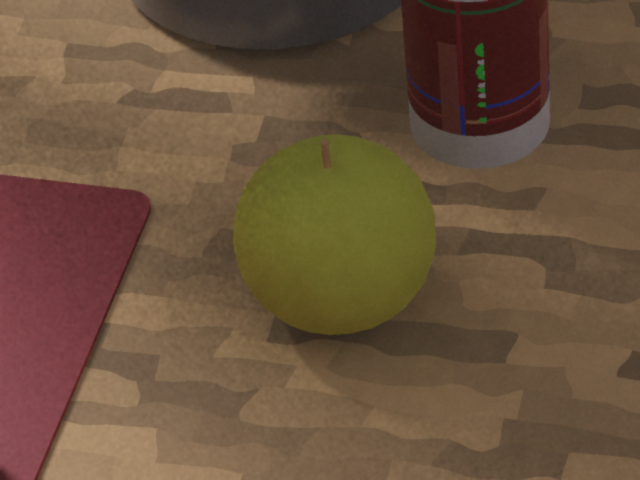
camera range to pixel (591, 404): 72.3 cm
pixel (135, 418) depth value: 73.4 cm
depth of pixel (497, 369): 73.6 cm
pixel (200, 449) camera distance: 72.3 cm
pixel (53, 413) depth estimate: 73.5 cm
